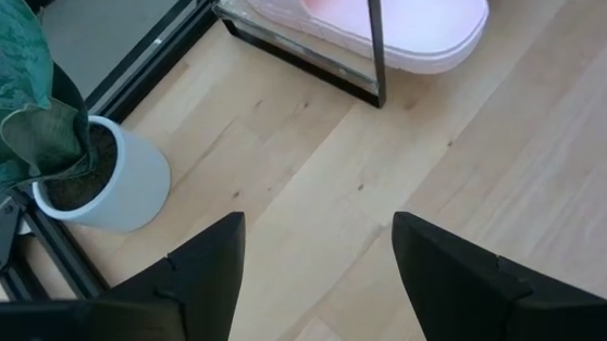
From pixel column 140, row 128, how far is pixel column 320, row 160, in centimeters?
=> around 21.5 centimeters
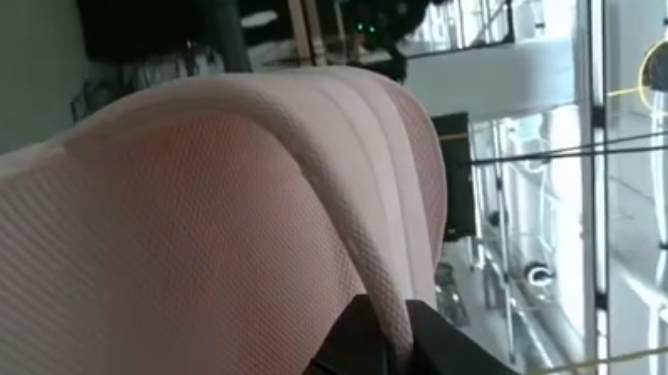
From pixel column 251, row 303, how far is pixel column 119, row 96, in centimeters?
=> around 250.7 centimeters
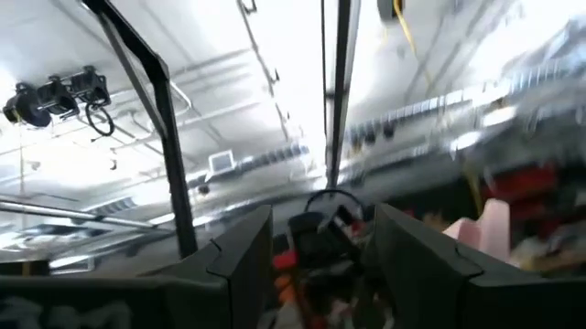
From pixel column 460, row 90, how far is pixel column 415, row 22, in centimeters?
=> around 193.9 centimeters
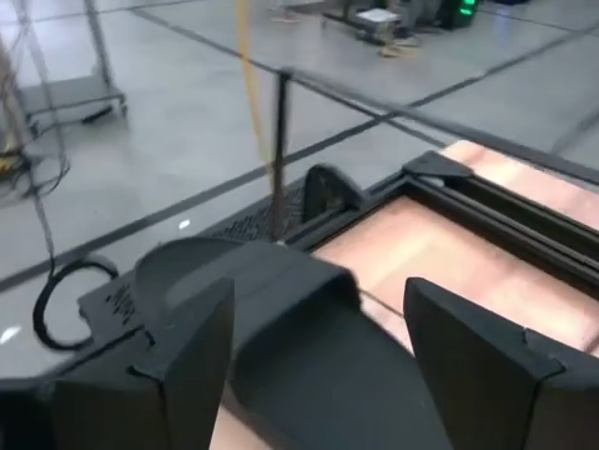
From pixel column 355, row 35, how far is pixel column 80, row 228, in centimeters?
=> around 328.9 centimeters
